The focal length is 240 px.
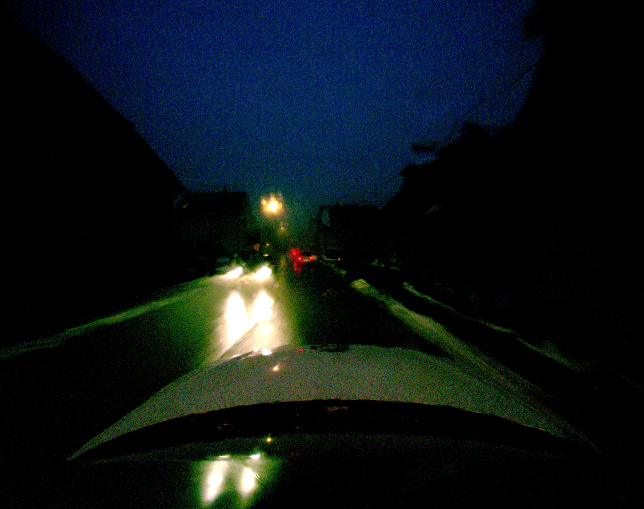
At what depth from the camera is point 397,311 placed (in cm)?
639

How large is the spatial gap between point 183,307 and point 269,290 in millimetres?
3659

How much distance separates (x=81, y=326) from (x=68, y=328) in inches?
9.4

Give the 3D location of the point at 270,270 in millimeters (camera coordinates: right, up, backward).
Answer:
(-2862, -899, -12412)

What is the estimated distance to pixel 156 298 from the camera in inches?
308

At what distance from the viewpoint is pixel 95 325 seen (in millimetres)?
5214

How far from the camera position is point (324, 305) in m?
7.22

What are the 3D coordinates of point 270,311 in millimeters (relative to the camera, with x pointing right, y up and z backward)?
(-1515, -1550, -6543)

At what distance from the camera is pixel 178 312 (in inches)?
256

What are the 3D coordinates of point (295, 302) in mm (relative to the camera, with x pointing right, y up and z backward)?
(-974, -1533, -7603)

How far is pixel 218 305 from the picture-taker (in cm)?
730

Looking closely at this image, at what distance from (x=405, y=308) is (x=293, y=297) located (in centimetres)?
376

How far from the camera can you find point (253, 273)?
39.7ft

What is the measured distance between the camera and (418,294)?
9.10 metres

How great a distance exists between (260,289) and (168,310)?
3.88m

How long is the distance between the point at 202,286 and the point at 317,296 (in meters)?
5.64

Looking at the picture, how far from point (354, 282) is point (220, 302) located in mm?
5836

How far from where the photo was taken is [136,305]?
6.88m
